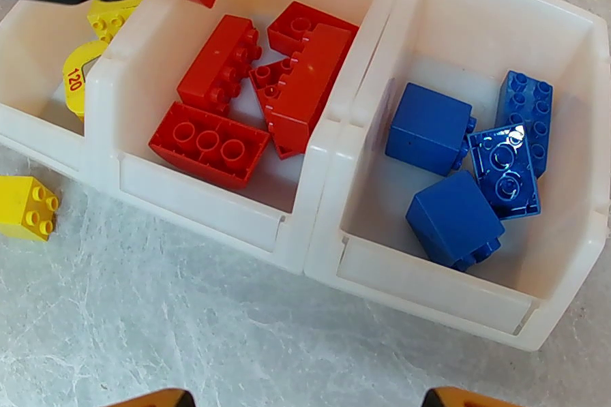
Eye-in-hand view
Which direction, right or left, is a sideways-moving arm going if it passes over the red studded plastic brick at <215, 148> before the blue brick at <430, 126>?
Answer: Right
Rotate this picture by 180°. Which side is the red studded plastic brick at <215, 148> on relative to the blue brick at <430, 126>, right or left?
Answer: Right
